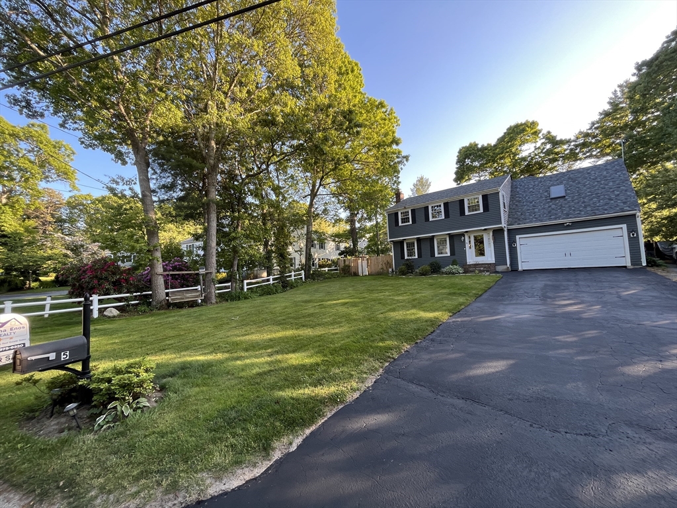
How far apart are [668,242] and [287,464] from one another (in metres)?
28.2

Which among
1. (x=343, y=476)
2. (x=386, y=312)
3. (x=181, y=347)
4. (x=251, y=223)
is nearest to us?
(x=343, y=476)

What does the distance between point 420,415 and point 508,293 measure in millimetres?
8249

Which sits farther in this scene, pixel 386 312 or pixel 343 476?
pixel 386 312

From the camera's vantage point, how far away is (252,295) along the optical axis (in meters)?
13.0

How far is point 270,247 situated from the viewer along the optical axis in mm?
16688

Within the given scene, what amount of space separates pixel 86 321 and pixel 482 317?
7.02 metres

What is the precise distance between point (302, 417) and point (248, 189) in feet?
46.1

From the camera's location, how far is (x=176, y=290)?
10570 mm

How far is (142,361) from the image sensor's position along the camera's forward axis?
3.13 m

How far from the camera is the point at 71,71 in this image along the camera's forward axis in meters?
7.98

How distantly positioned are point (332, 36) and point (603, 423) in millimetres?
17001

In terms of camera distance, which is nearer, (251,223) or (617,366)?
(617,366)

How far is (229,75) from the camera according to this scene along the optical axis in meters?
10.9

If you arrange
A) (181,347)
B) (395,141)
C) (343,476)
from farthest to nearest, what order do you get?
1. (395,141)
2. (181,347)
3. (343,476)

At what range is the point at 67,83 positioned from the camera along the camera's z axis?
26.5 feet

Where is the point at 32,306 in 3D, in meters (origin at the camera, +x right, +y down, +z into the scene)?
(-14.14, 2.43, 12.24)

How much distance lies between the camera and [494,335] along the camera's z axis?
4941 mm

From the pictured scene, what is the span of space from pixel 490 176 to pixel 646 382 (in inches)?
1166

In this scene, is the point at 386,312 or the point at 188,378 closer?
the point at 188,378

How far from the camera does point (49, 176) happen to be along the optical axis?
20.8 m

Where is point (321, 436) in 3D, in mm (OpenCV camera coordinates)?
(-150, 1632, 2363)

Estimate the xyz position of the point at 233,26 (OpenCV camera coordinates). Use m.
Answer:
(-4.09, -8.82, 10.26)
